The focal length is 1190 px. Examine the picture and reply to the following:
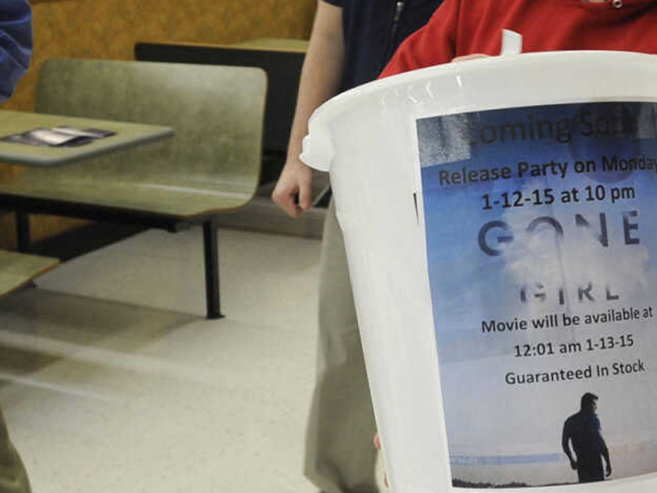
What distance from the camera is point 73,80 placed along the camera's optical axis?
16.5ft

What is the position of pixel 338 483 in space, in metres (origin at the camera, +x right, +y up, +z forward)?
(0.03, -0.54, 2.75)

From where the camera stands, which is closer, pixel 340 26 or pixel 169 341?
pixel 340 26

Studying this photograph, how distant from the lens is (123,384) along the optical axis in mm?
3823

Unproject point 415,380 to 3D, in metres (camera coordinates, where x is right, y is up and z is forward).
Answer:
(0.06, -0.09, 0.83)

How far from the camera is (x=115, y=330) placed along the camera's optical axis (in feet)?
14.1

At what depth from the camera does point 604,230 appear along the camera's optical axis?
777 millimetres

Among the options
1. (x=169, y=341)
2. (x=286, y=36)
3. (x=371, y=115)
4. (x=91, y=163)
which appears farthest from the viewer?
(x=286, y=36)

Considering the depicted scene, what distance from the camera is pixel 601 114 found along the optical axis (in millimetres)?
780

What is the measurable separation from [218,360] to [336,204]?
3043mm

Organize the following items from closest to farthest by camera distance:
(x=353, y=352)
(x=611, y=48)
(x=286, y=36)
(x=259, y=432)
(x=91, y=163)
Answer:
(x=611, y=48) < (x=353, y=352) < (x=259, y=432) < (x=91, y=163) < (x=286, y=36)

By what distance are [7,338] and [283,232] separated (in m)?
1.56

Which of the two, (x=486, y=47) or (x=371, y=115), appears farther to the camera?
(x=486, y=47)

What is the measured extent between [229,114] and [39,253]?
105cm

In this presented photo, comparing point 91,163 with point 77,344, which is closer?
point 77,344

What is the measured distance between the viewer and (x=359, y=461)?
107 inches

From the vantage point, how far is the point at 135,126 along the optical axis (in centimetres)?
424

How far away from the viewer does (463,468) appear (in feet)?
2.66

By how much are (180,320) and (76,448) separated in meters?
1.06

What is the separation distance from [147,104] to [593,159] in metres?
4.21

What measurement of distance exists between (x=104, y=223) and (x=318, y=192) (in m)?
2.88

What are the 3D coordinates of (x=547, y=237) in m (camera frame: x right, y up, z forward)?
(0.14, 0.01, 0.77)

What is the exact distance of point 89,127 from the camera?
4.20 metres
